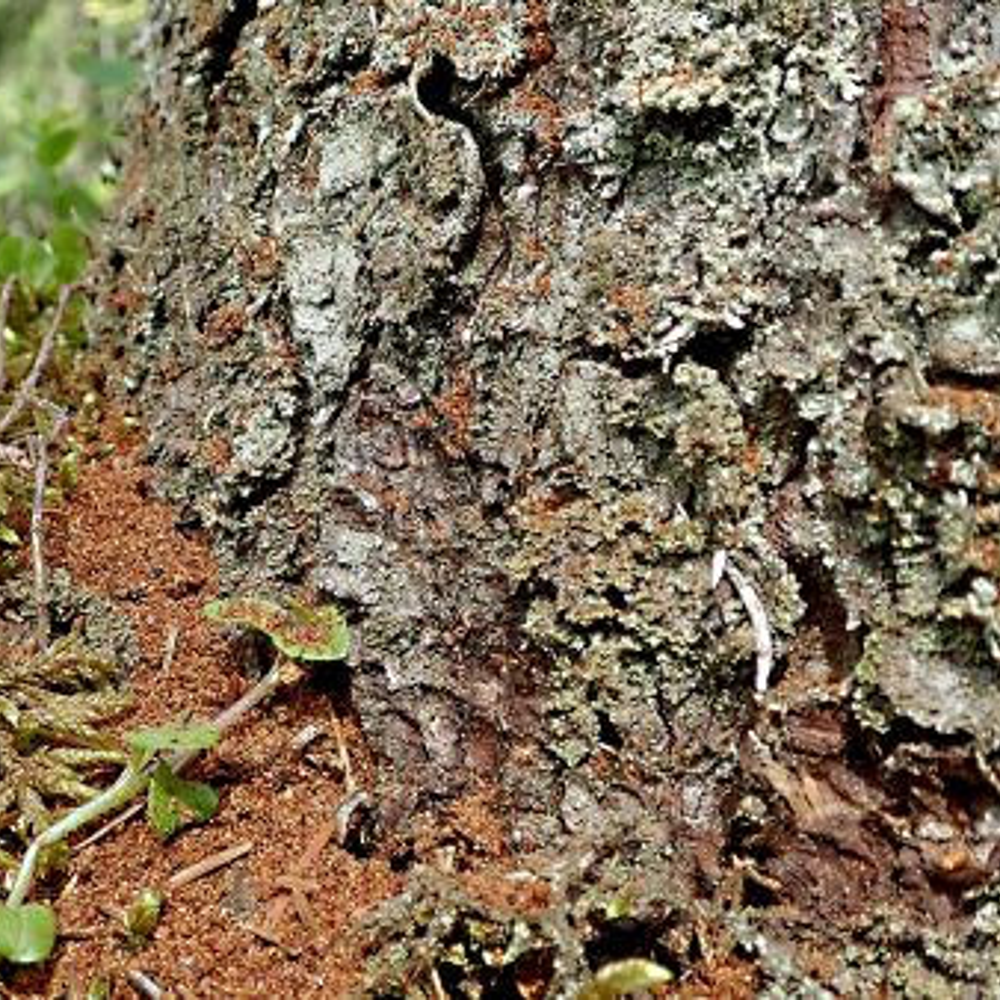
the small plant sprout near 196,741 z-depth ... 41.7cm.
the spot at pixel 785,835 range from camera ... 40.0cm.
the spot at pixel 28,755 depth estimate ... 44.5cm.
the spot at pixel 264,489 z distance from camera ... 46.4cm.
measured depth of the spot at pixel 741,433 ... 40.0cm.
